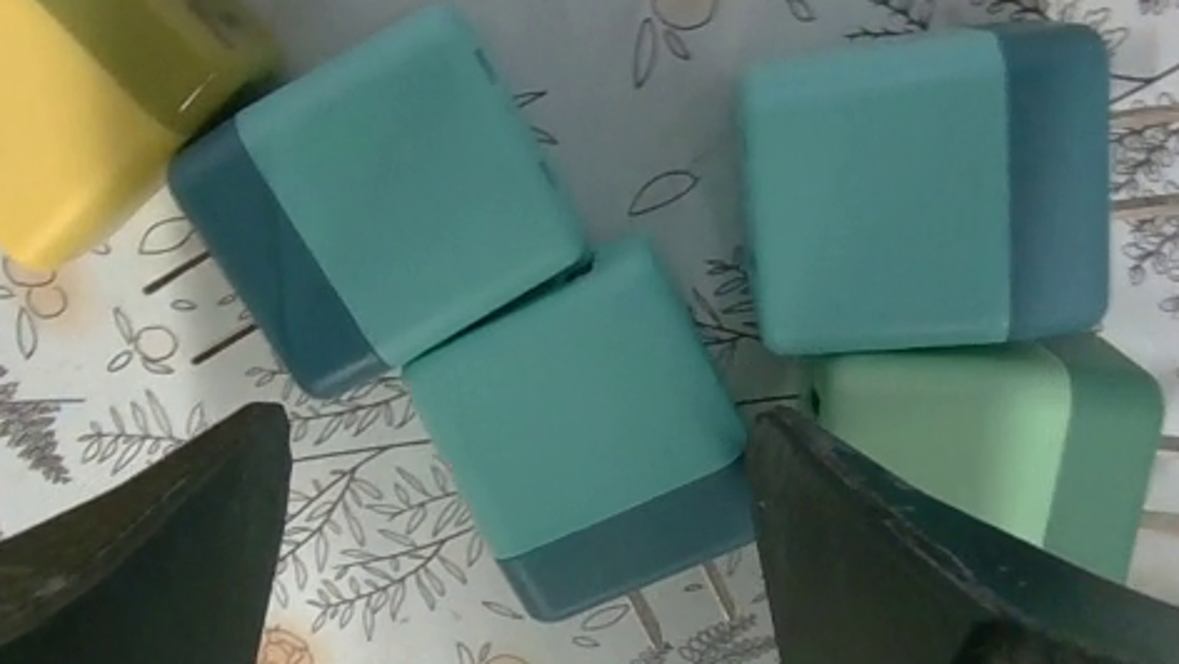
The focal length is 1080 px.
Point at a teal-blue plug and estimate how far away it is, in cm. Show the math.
Location: (575, 405)
Endpoints: (524, 306), (663, 577)
Apparent size = √((663 - 524)² + (577 - 306)²) = 305 px
Physical size ≈ 4.5 cm
Depth = focal length · physical size / apparent size = 1080 · 4.5 / 305 = 15.9 cm
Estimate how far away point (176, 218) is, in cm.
17.4
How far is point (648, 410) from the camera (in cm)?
15.0
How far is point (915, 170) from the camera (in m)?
0.138
